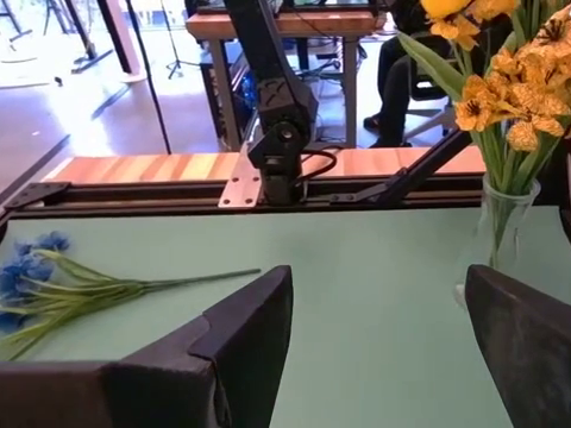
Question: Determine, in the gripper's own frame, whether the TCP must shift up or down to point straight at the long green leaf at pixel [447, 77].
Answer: up

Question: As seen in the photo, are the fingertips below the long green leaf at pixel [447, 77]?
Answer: yes

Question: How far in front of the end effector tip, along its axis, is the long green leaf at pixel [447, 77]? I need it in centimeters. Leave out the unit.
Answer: 17.6

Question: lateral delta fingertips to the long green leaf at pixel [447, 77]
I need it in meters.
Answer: right 0.058

